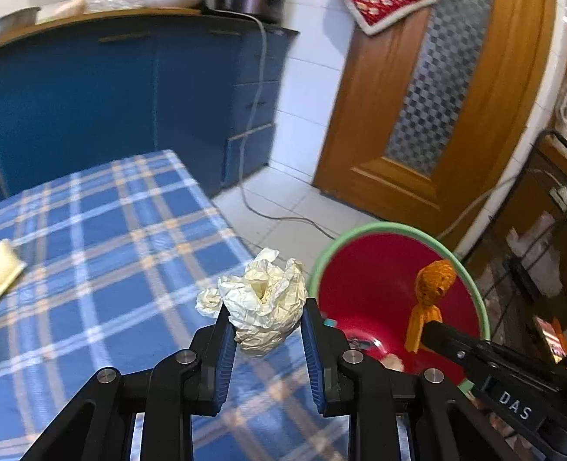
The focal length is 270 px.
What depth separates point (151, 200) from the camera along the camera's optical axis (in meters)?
0.29

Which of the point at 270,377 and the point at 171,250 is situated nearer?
the point at 270,377

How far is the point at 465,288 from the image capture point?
12.11 inches

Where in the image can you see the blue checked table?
(104, 252)

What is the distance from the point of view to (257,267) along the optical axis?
118mm

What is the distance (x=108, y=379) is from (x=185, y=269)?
171 mm

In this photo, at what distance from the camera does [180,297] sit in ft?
0.67

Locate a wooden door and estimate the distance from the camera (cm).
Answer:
(439, 91), 87.8 cm

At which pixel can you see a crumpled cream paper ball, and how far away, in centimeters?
[263, 302], 10.4 centimeters

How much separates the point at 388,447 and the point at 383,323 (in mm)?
480

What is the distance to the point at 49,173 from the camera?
43.4 centimetres

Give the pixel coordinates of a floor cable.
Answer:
(281, 218)

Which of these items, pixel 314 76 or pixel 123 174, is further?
pixel 314 76

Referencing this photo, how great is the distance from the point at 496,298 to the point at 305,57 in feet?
4.03

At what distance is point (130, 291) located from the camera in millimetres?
196

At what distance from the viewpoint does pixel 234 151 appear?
1.15m

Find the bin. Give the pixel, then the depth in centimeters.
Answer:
(369,269), 39.6 centimeters

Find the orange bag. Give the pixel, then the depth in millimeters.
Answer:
[434,286], 142 millimeters

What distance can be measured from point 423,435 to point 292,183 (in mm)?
1439

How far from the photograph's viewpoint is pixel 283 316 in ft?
0.34

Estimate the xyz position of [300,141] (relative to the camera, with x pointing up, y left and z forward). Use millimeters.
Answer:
(470, -93, 1368)

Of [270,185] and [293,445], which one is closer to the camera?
[293,445]

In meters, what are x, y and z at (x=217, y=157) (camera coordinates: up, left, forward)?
(0.307, 0.274, 1.065)
